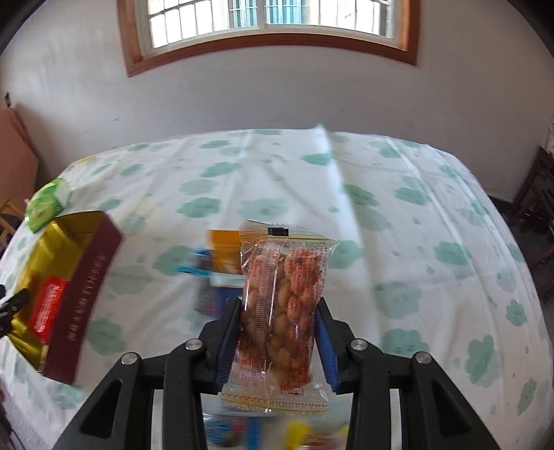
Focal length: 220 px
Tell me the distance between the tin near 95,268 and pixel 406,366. 310 mm
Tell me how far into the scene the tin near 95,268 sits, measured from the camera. 204 mm
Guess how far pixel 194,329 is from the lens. 185 mm
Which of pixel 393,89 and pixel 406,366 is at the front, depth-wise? Pixel 406,366
